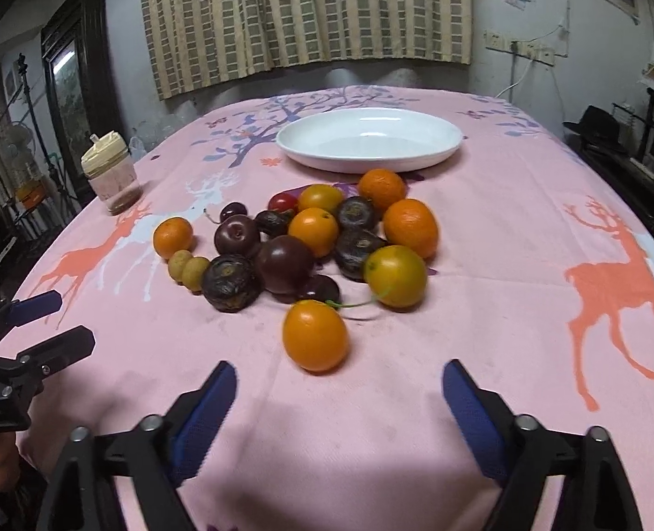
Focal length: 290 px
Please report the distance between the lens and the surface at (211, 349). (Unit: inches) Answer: 6.8
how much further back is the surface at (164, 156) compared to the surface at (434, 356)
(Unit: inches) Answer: 14.6
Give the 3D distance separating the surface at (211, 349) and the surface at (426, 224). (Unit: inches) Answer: 6.5
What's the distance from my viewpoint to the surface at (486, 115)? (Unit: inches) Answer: 20.0
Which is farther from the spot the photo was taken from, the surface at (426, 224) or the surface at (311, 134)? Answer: surface at (311, 134)
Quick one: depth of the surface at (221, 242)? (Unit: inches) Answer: 8.4
